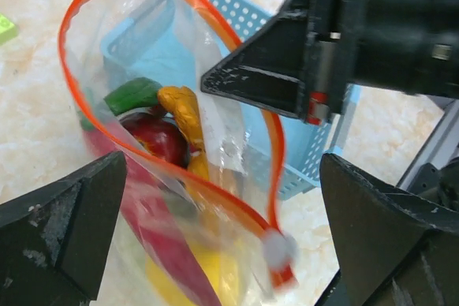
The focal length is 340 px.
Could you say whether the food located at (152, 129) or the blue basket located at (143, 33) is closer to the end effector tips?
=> The food is nearest.
